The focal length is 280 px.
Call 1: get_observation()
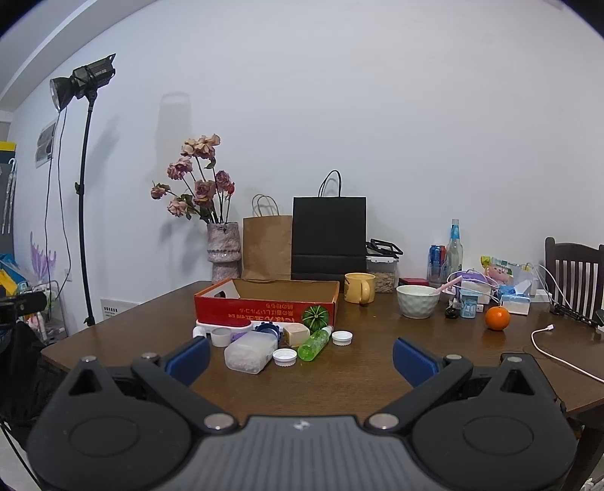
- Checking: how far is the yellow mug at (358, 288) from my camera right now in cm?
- About 81.6 cm.
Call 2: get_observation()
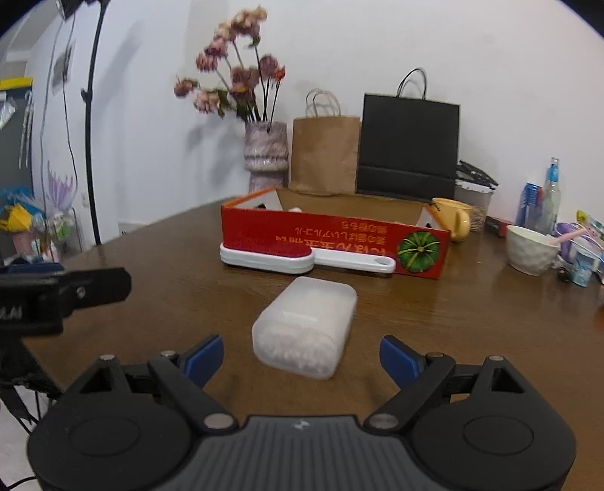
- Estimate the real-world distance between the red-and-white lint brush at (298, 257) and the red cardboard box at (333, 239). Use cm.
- About 6.1 cm.
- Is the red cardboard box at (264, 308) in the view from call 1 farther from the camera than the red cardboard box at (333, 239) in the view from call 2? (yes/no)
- Yes.
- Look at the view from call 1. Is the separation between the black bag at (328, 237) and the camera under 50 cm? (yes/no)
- No.
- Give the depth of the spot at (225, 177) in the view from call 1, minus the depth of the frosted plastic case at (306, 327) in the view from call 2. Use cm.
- 71.1 cm.
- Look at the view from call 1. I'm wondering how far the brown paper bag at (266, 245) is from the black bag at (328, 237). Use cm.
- About 24.4 cm.
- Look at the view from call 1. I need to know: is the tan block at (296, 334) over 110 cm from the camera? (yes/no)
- No.
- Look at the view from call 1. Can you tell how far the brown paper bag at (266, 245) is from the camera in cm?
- About 104.3 cm.
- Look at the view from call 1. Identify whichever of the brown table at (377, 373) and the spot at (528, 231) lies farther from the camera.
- The spot at (528, 231).
